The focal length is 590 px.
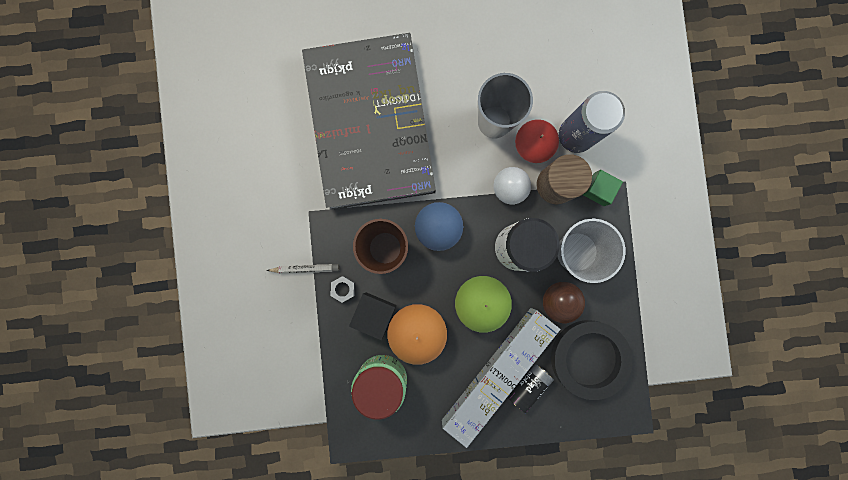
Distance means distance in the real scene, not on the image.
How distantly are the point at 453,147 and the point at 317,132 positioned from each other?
0.634 feet

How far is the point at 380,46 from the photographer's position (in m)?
0.826

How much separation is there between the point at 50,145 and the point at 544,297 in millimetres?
1496

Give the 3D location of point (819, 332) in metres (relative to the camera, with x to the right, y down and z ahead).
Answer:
(1.079, 0.252, 1.619)

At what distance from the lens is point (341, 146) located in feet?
2.692

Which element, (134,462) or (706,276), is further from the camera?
(134,462)

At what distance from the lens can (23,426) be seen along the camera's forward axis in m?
1.610

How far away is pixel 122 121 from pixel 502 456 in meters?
1.391

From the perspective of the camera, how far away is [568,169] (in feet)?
2.524

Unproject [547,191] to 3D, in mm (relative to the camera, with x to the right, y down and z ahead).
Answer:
(166, -65, 799)

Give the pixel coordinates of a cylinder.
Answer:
[564, 179]

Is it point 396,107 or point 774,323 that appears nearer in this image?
point 396,107

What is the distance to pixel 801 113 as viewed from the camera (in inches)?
64.72

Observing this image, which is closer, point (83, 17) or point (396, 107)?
point (396, 107)

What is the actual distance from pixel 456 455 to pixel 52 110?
4.799 feet

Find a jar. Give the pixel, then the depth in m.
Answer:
(379, 387), 0.743 m

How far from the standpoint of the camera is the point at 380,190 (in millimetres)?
818

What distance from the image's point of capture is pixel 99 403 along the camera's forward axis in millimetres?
1612

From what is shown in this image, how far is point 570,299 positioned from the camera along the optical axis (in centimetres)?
78.8
